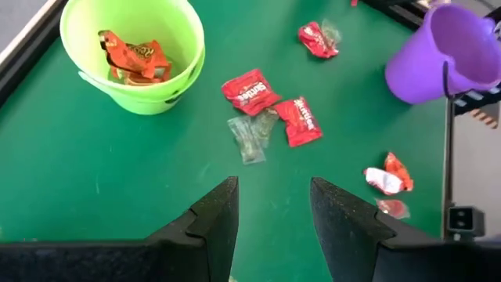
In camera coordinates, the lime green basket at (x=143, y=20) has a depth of 346 millimeters.
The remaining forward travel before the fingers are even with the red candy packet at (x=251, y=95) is 327 millimeters.
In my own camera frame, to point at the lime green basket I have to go up.
